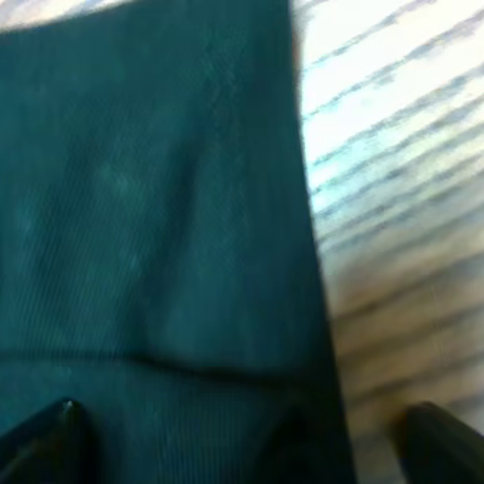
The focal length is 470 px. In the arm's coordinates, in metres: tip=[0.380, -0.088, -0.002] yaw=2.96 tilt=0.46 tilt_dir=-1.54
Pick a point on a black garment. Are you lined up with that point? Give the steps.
Black garment: at (50, 238)
Where the gripper would land: (245, 414)
Error right in the image ≈ -0.047 m
Error up in the image ≈ 0.038 m
Image right, in the arm's axes = (cos(yaw), sin(yaw)) = (cos(2.96), sin(2.96)) = (-0.984, 0.181)
Image up, in the arm's axes = (-sin(yaw), cos(yaw)) = (-0.181, -0.984)
Move = error right × image right + error up × image up = -0.047 × (-0.984, 0.181) + 0.038 × (-0.181, -0.984) = (0.039, -0.046) m
New position = tip + move = (0.380, -0.088) + (0.039, -0.046) = (0.419, -0.134) m
Distance to move = √(0.039² + (-0.046)²) = 0.060 m
Lined up (within 0.02 m)? 0.060 ≥ 0.02, so no
